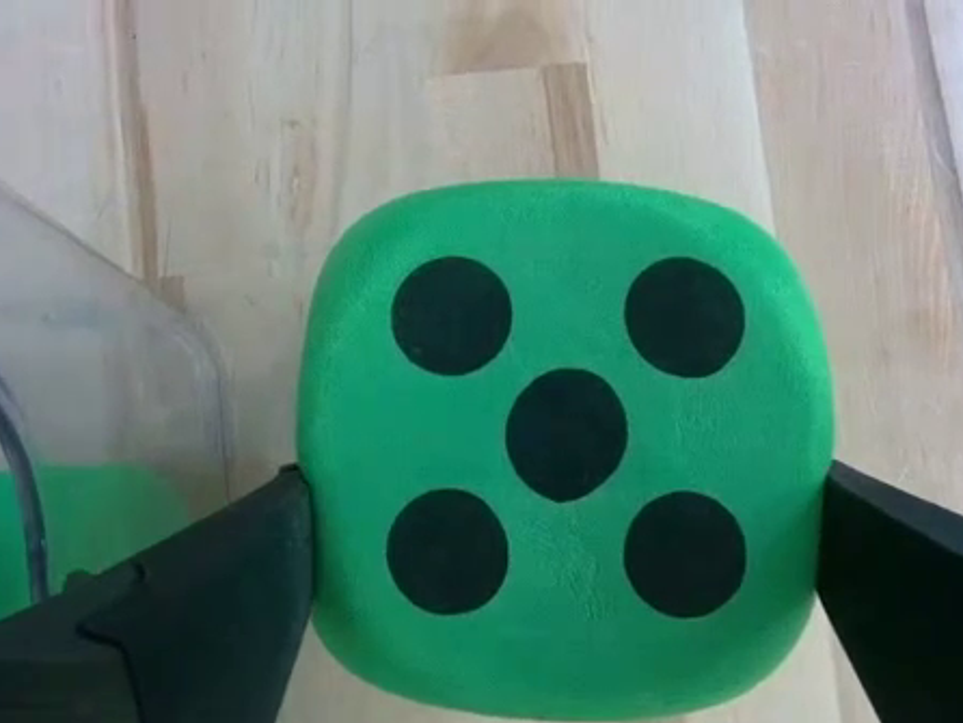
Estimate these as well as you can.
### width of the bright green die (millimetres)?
74 millimetres

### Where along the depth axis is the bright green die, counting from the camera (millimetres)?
97 millimetres

